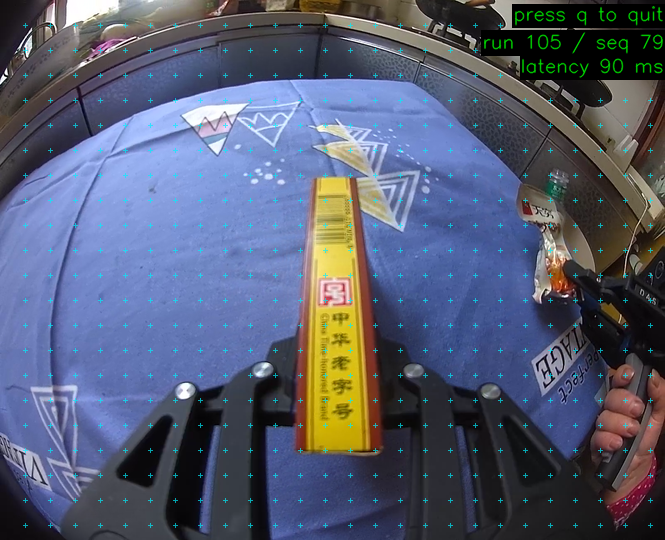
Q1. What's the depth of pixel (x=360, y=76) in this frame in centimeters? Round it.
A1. 64 centimetres

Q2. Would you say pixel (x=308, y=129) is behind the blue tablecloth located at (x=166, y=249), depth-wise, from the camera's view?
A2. yes

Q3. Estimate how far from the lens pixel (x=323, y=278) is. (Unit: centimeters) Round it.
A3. 9 centimetres

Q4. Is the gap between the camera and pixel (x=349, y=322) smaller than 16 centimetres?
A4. yes

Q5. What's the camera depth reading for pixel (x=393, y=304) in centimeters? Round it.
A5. 16 centimetres

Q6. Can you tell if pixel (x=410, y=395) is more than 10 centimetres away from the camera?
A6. no

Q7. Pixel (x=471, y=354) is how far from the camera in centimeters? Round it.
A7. 15 centimetres

